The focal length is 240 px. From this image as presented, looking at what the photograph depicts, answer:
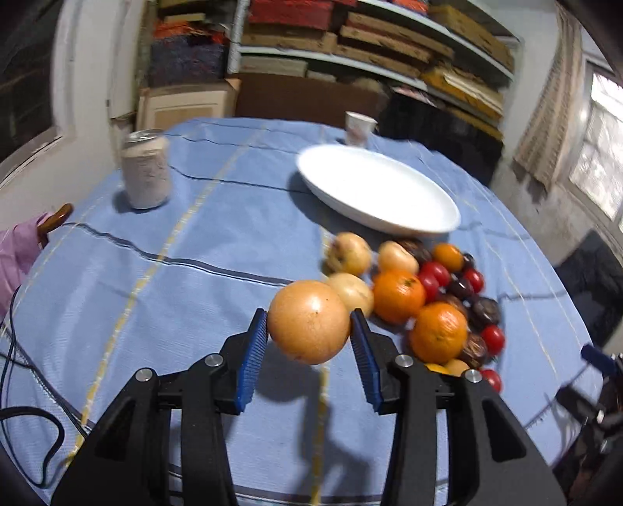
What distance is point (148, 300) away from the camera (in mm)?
160

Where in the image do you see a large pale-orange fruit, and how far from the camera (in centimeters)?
[308, 321], 10.4 centimeters

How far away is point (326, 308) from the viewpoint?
0.356 feet

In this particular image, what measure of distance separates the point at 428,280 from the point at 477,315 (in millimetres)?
71

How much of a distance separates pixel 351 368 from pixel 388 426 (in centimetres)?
5.1

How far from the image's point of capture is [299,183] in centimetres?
34.1

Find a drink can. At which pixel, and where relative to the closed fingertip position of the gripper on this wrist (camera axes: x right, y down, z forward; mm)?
(146, 169), offset (-179, -131, 79)

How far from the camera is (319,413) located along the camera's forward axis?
0.417 feet

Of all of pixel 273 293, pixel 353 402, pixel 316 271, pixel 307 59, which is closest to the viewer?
pixel 353 402

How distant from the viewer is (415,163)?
56.5cm

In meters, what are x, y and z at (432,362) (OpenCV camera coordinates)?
(0.093, 0.079, 0.148)

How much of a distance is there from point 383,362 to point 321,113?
4.683 ft

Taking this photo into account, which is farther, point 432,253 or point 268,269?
point 432,253

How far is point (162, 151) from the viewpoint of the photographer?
0.707 ft

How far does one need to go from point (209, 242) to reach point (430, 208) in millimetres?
328

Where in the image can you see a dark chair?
(592, 280)

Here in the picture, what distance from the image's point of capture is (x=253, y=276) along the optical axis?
7.96 inches

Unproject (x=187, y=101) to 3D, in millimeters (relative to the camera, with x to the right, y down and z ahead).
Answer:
(-690, -896, 1035)

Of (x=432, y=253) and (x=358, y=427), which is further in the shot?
(x=432, y=253)

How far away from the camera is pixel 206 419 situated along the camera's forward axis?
0.047 meters
